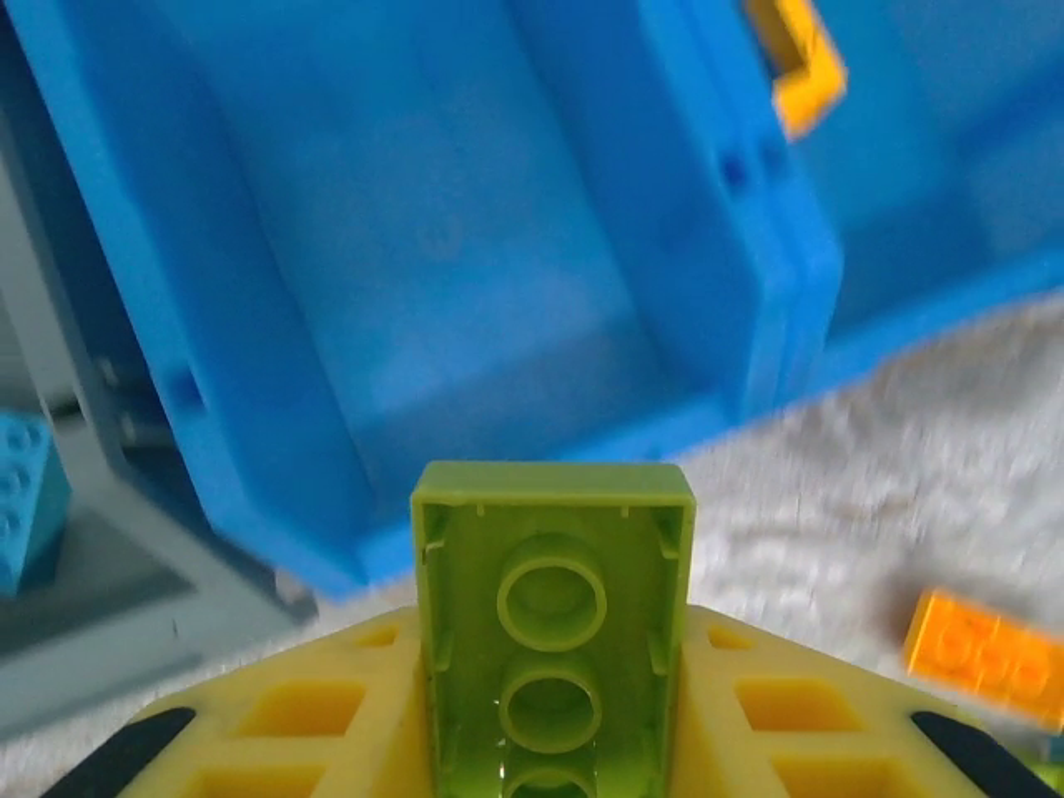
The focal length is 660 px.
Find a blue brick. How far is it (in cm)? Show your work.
Location: (24, 477)
Endpoints: (35, 414), (35, 586)
Apparent size = 586 - 414 = 172 px
Real size ~ 6.4 cm
Distance from the camera = focal length * real size / apparent size = 660 * 6.4 / 172 = 24.6 cm
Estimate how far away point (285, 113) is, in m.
0.263
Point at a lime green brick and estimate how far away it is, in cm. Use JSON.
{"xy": [552, 615], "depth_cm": 8.0}
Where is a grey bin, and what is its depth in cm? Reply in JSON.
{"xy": [100, 557], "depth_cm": 25.1}
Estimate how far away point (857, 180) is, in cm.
27.3
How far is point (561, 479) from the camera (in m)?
0.075
